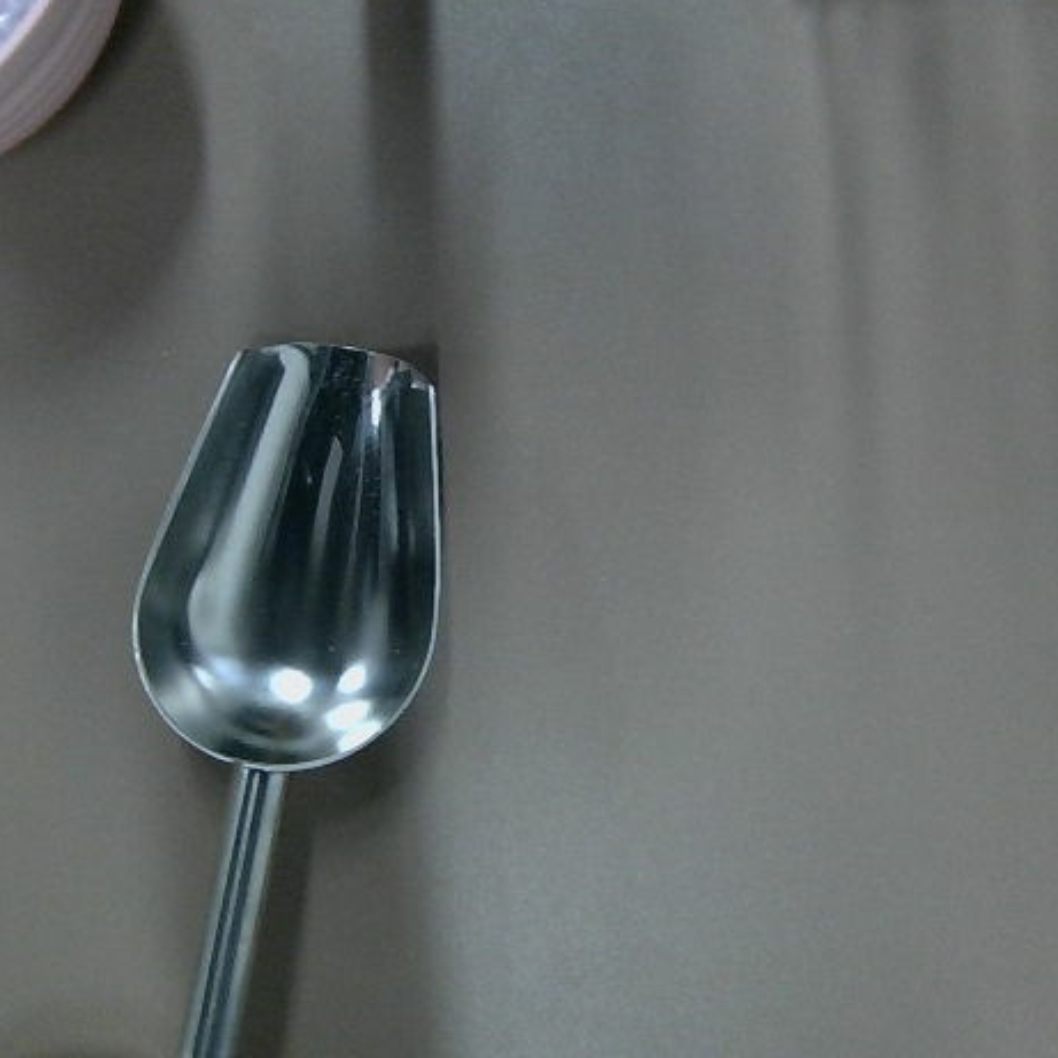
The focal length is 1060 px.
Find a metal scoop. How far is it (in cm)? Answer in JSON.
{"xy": [288, 600], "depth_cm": 35.1}
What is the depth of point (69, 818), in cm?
38.2
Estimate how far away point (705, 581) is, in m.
0.378
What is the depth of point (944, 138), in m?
0.377
